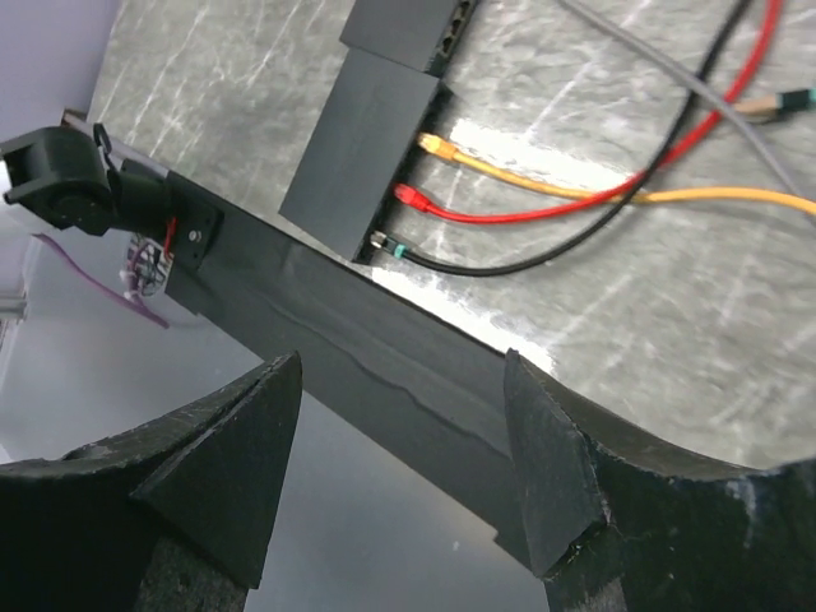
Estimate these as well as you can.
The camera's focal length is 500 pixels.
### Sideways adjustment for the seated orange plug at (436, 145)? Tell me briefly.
18mm to the right or so.

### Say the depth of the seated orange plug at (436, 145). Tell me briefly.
It's roughly 384mm from the lens.

